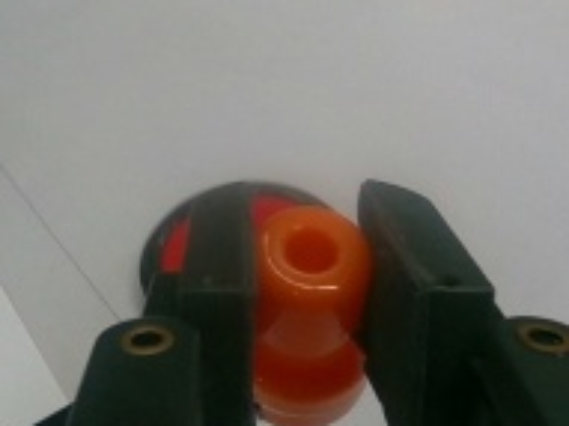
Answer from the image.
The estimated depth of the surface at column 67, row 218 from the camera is 24.0 cm.
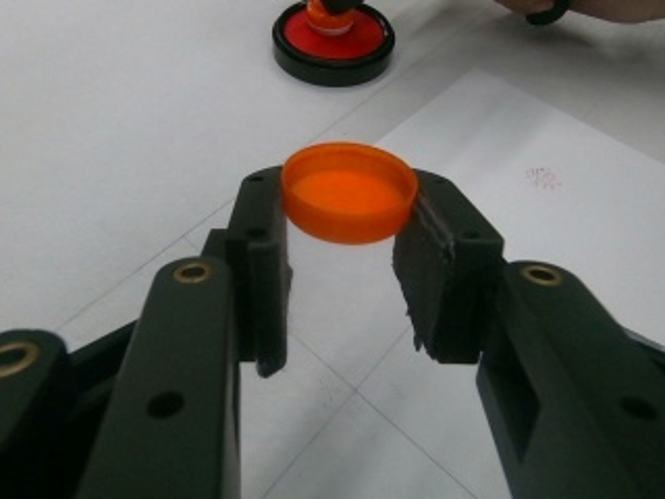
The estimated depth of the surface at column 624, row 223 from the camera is 20.7 cm.
